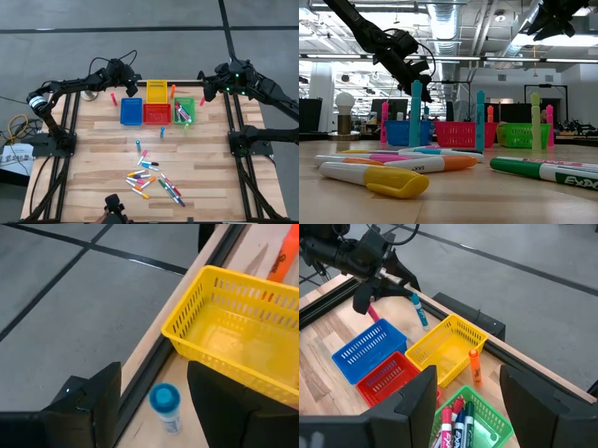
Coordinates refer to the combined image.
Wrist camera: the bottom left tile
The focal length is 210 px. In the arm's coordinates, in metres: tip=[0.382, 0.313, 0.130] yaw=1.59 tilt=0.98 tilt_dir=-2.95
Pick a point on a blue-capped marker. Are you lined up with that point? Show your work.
Blue-capped marker: pixel (165, 407)
Where the gripper would land if lowered straight down: (161, 384)
Offset right in the image ≈ 0.001 m
Offset up in the image ≈ -0.013 m
Image right, in the arm's axes = (cos(yaw), sin(yaw)) = (cos(1.59), sin(1.59)) = (-0.019, 1.000)
Image up, in the arm's axes = (-sin(yaw), cos(yaw)) = (-1.000, -0.019)
Move = offset right × image right + offset up × image up = 0.001 × (-0.019, 1.000) + (-0.013) × (-1.000, -0.019) = (0.013, 0.001) m
New position = tip + move = (0.382, 0.313) + (0.013, 0.001) = (0.395, 0.314) m
Length of the move = √(0.013² + 0.001²) = 0.013 m
Lined up (within 0.02 m)? 0.013 < 0.02, so yes
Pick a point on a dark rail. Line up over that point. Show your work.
Dark rail: pixel (149, 372)
Where the gripper would land if lowered straight down: (161, 384)
Offset right in the image ≈ -0.026 m
Offset up in the image ≈ 0.054 m
Image right, in the arm's axes = (cos(yaw), sin(yaw)) = (cos(1.59), sin(1.59)) = (-0.019, 1.000)
Image up, in the arm's axes = (-sin(yaw), cos(yaw)) = (-1.000, -0.019)
Move = offset right × image right + offset up × image up = -0.026 × (-0.019, 1.000) + 0.054 × (-1.000, -0.019) = (-0.054, -0.027) m
New position = tip + move = (0.382, 0.313) + (-0.054, -0.027) = (0.328, 0.286) m
Length of the move = √((-0.054)² + (-0.027)²) = 0.060 m
Lined up before the move (within 0.02 m)? 0.060 ≥ 0.02, so no
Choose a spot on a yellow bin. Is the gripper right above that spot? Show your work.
Yellow bin: pixel (251, 349)
Where the gripper would land if lowered straight down: (161, 384)
Offset right in the image ≈ 0.094 m
Offset up in the image ≈ 0.077 m
Image right, in the arm's axes = (cos(yaw), sin(yaw)) = (cos(1.59), sin(1.59)) = (-0.019, 1.000)
Image up, in the arm's axes = (-sin(yaw), cos(yaw)) = (-1.000, -0.019)
Move = offset right × image right + offset up × image up = 0.094 × (-0.019, 1.000) + 0.077 × (-1.000, -0.019) = (-0.079, 0.093) m
New position = tip + move = (0.382, 0.313) + (-0.079, 0.093) = (0.303, 0.406) m
Length of the move = √((-0.079)² + 0.093²) = 0.122 m
Lined up (within 0.02 m)? 0.122 ≥ 0.02, so no
